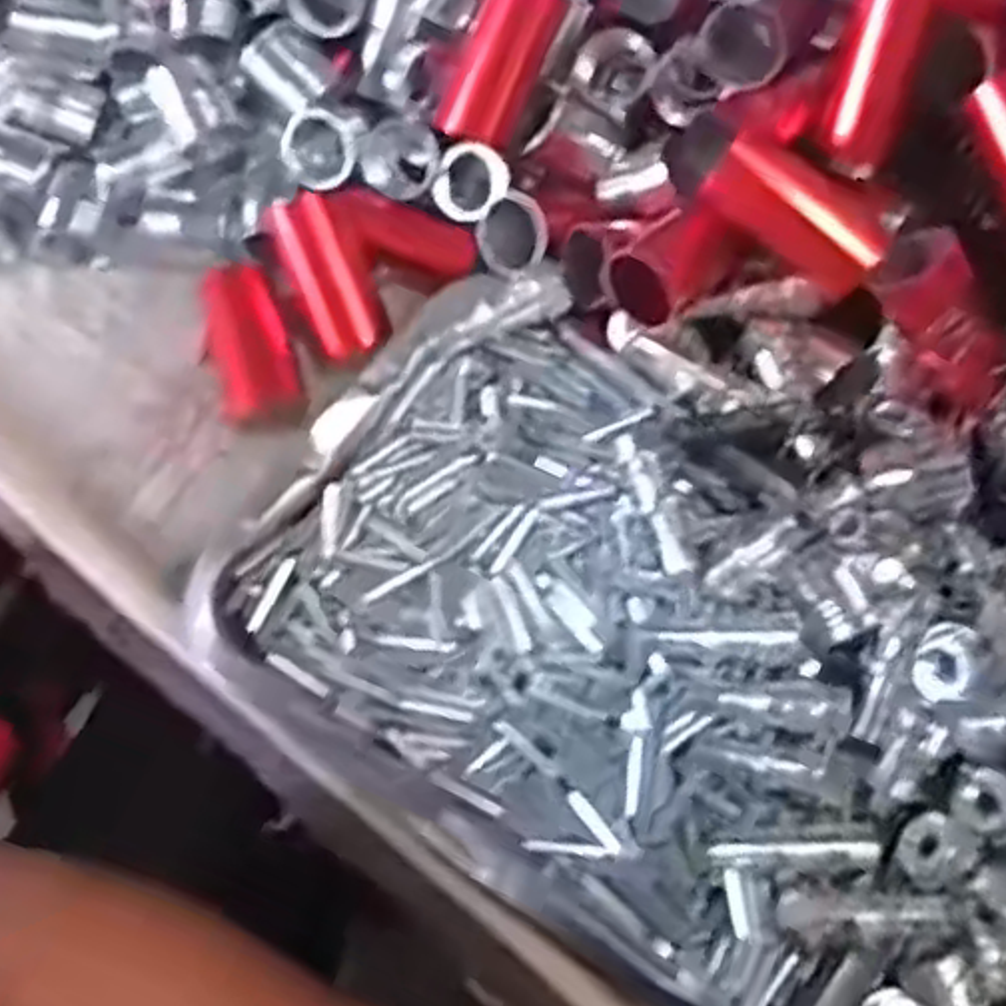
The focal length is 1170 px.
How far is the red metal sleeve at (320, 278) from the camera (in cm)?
44.7
